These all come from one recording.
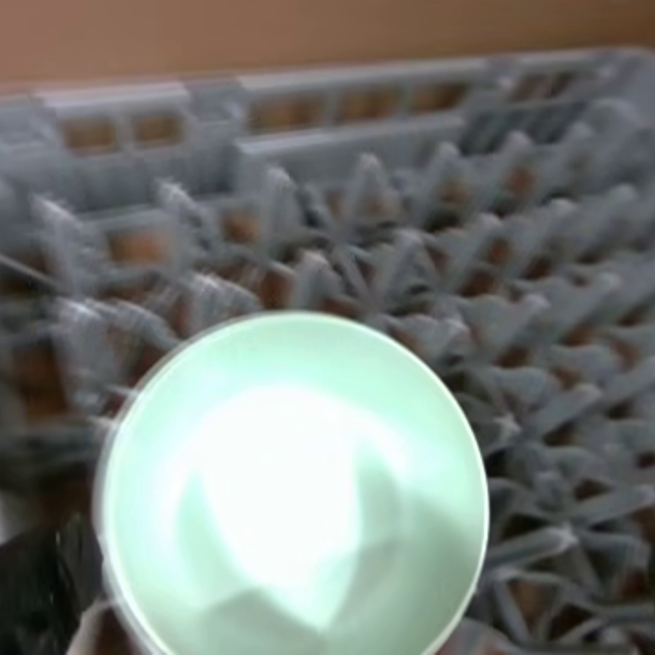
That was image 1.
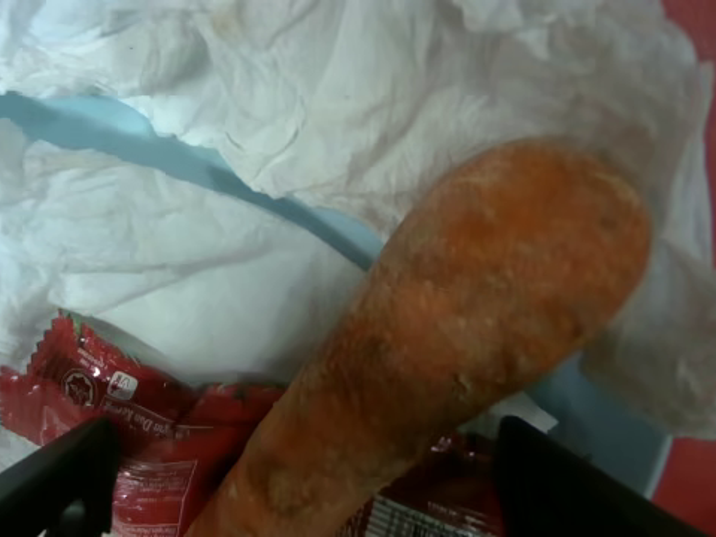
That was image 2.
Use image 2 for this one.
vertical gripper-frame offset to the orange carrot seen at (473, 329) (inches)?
up 1.2

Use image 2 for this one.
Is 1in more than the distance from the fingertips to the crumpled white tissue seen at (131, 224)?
No

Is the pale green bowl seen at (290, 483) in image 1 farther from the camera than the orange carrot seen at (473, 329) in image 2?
Yes

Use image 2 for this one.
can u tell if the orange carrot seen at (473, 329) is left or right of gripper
right

